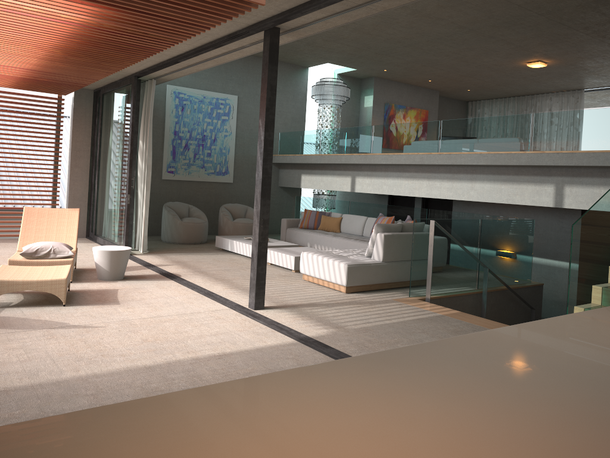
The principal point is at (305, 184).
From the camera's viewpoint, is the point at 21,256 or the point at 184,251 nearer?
the point at 21,256

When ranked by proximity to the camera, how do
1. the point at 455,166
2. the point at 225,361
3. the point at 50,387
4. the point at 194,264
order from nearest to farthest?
1. the point at 50,387
2. the point at 225,361
3. the point at 194,264
4. the point at 455,166

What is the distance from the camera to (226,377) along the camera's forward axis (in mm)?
3636

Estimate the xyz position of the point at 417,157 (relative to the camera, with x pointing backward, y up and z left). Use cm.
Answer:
(-912, 47, -196)

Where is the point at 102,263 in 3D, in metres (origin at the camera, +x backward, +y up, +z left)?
(-6.54, -0.98, 2.51)

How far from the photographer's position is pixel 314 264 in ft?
22.9

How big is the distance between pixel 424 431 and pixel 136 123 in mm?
8749

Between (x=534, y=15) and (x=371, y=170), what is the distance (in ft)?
13.0

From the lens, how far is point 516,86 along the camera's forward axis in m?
14.5

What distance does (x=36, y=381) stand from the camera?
338cm

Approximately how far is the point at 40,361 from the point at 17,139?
7.32 meters

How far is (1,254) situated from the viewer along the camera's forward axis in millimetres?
8083

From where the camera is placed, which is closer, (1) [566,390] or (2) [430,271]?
(1) [566,390]

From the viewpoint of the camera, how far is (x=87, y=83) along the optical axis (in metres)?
8.63

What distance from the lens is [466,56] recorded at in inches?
455

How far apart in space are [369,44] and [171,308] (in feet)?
24.7

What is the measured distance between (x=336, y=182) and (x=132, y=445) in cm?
1051

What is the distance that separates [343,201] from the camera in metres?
11.9

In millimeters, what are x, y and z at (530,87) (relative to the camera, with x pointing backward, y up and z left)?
(-14493, 2679, -6207)

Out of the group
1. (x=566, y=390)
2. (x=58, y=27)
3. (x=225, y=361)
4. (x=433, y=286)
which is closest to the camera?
(x=566, y=390)

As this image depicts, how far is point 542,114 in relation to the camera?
296 inches

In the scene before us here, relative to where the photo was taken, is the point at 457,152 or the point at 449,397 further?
the point at 457,152

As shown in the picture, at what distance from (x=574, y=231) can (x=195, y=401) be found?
444cm
